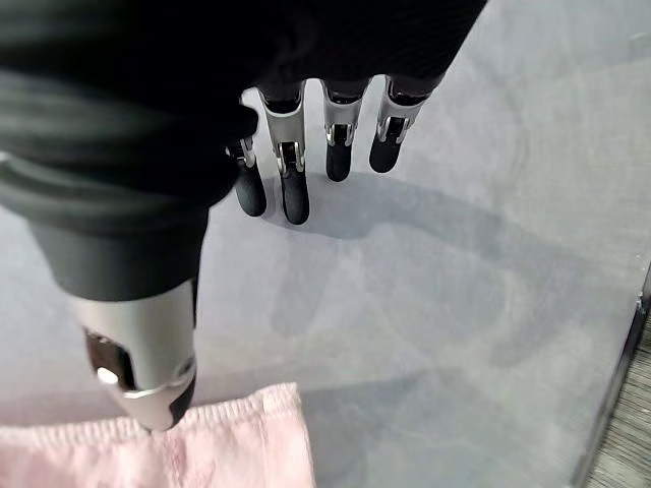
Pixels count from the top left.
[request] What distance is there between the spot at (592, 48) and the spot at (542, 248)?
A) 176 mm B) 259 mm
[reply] A
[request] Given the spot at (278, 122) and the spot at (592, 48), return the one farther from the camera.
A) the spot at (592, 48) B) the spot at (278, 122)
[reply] A
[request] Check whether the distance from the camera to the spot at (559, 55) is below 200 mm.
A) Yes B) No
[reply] B
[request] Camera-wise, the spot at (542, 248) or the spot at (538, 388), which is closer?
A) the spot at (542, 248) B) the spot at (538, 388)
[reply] A
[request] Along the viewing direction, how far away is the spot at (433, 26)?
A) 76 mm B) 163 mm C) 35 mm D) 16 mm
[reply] A
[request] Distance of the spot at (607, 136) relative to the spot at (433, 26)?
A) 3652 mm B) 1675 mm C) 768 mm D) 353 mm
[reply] D
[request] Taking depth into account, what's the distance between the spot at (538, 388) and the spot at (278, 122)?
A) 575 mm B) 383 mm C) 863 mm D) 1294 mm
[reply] B
